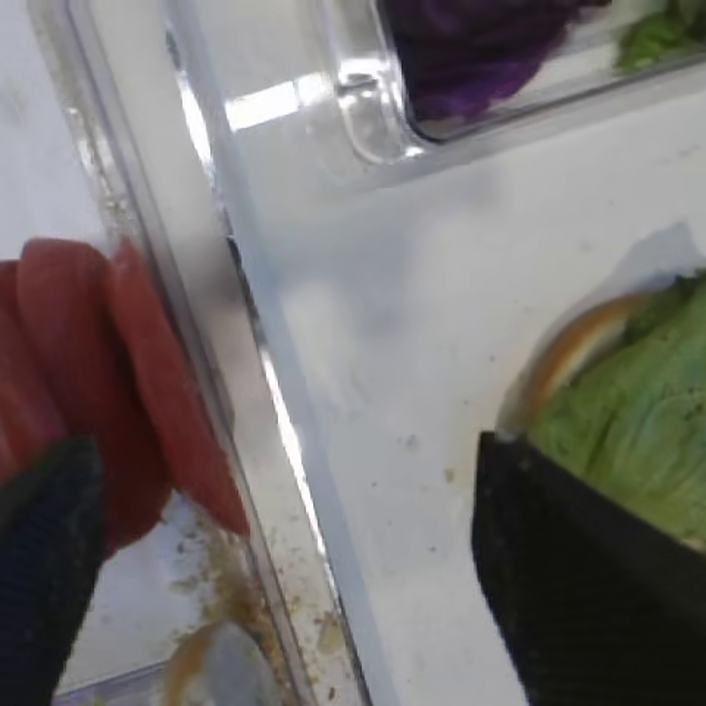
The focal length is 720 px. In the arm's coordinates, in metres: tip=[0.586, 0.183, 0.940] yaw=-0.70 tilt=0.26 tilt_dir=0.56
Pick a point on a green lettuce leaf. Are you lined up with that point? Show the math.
Green lettuce leaf: pixel (653, 425)
Where the gripper would land: (256, 363)
Gap right in the picture ≈ 0.112 m
Gap up in the picture ≈ -0.015 m
Picture right, in the arm's axes = (cos(yaw), sin(yaw)) = (cos(-0.70), sin(-0.70)) = (0.765, -0.644)
Picture up, in the arm's axes = (-sin(yaw), cos(yaw)) = (0.644, 0.765)
Move = gap right × picture right + gap up × picture up = 0.112 × (0.765, -0.644) + (-0.015) × (0.644, 0.765) = (0.076, -0.084) m
Target = tip + move = (0.586, 0.183) + (0.076, -0.084) = (0.662, 0.099) m
Length of the move = √(0.076² + (-0.084)²) = 0.113 m
Lined up (within 0.02 m)? 0.113 ≥ 0.02, so no
